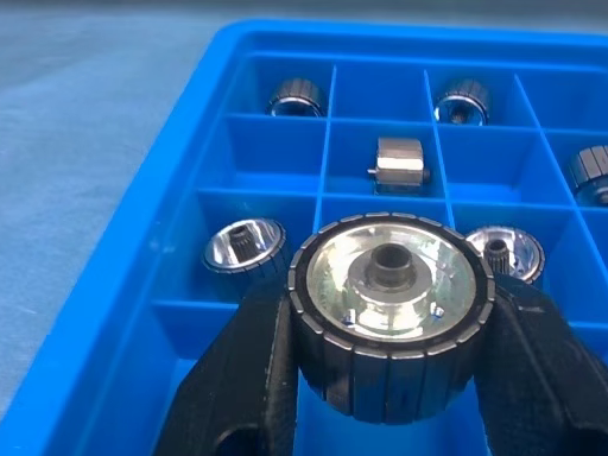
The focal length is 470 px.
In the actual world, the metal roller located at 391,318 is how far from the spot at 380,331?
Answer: 0.4 cm
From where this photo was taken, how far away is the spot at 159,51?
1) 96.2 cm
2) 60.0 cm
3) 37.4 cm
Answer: 3
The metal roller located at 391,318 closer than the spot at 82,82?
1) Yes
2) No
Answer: 1
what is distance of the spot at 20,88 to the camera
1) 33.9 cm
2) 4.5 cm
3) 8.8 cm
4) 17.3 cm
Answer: 1
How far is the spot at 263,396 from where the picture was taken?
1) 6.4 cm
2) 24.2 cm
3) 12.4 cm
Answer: 1
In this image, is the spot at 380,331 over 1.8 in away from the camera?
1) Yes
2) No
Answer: 1
